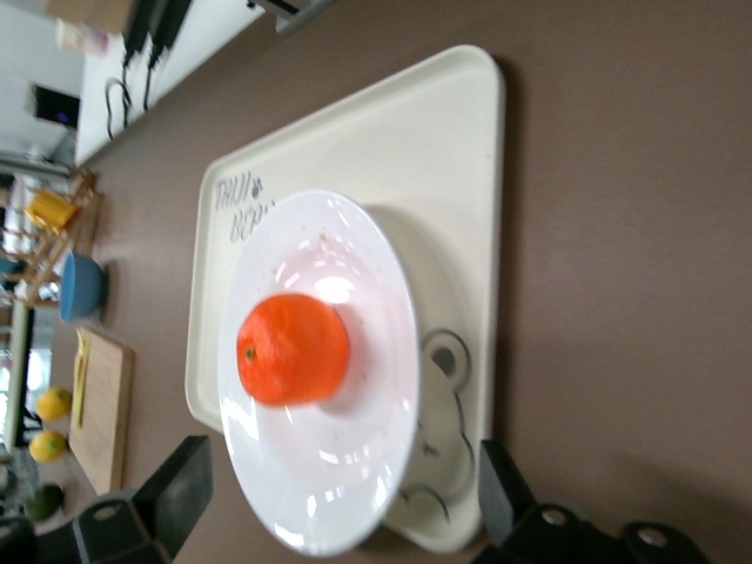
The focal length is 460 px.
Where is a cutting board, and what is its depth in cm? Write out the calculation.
Location: (98, 440)
Edges: (92, 486), (107, 339)
Apparent size = √((107 - 92)² + (486 - 339)²) = 148 px
True size ≈ 25.1 cm
Distance = focal length · true size / apparent size = 460 · 25.1 / 148 = 78.0 cm
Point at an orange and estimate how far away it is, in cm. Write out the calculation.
Location: (294, 343)
Edges: (236, 354), (348, 343)
Apparent size = √((348 - 236)² + (354 - 343)²) = 113 px
True size ≈ 6.8 cm
Distance = focal length · true size / apparent size = 460 · 6.8 / 113 = 27.7 cm
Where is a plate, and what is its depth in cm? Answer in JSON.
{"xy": [320, 467], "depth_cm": 29.6}
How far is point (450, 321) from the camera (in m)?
0.242
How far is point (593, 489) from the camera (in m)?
0.185
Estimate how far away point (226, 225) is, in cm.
46.8
